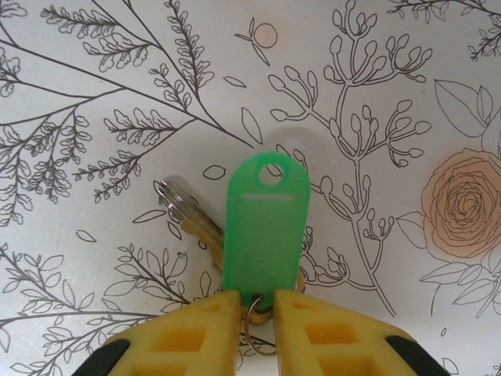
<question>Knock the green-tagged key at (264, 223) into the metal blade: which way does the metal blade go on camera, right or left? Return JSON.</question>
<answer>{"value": "left"}</answer>
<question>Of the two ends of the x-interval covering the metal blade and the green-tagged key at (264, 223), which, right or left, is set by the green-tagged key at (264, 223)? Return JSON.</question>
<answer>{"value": "right"}</answer>
